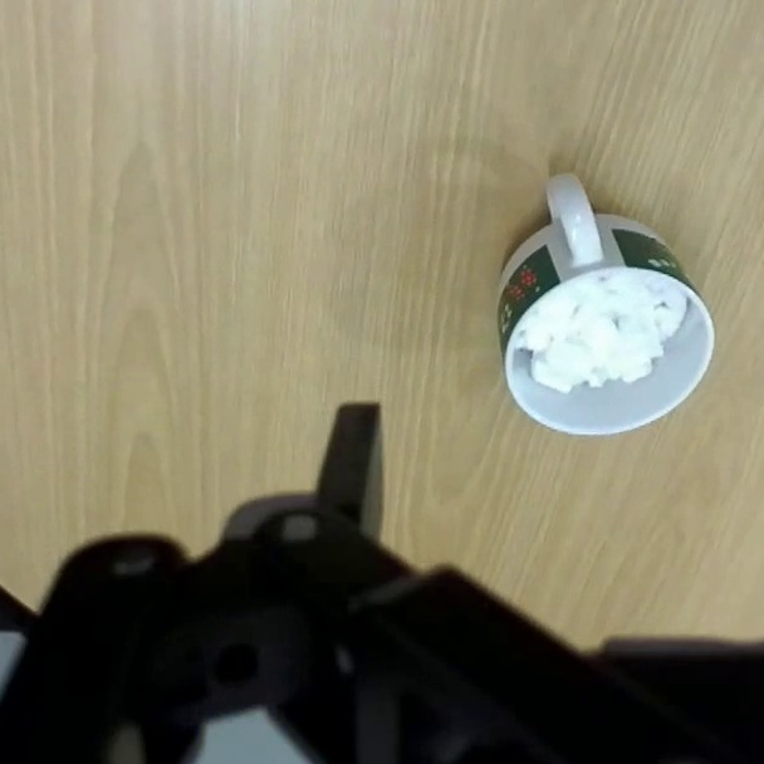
Judging by the image, how wide do you think the cup at 583,245 is? I need it in inches.
5.3 inches or so.
What's the z-distance of the cup at 583,245 from the camera? I need it in inches.
I'd estimate 19.3 inches.
